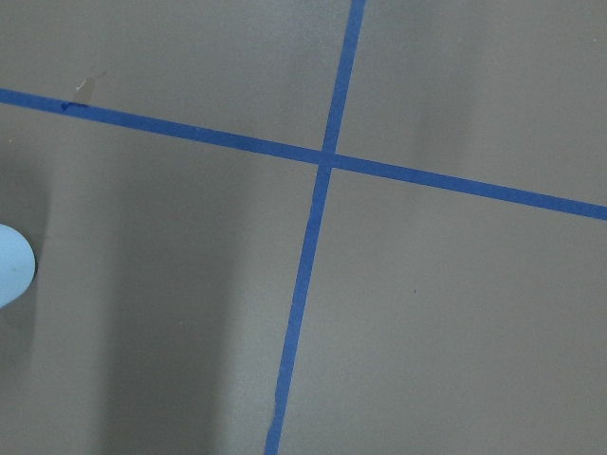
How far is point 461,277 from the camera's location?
33.6 cm

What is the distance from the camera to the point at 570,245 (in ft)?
1.11

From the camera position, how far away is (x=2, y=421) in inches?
12.87

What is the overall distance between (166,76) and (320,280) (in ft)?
0.62

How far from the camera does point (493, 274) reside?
33.7 centimetres

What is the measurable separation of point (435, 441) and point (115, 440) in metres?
0.25

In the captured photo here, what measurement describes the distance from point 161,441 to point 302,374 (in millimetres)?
118

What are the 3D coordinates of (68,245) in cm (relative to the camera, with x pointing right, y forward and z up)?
(-17.3, 32.3, -1.4)

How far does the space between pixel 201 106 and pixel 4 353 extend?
0.23m

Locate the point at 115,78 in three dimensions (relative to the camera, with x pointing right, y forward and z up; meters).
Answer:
(-0.137, 0.318, 0.108)

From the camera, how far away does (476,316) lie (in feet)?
1.11

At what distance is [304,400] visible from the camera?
0.34 metres

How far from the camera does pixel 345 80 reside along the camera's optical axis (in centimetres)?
32.4

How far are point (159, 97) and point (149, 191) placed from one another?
0.07 metres

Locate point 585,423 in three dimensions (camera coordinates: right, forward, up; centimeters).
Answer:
(22.4, 34.6, -15.7)

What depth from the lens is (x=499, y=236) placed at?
33.5cm

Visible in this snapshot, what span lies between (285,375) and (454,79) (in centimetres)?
25.8

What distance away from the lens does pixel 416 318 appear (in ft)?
1.10
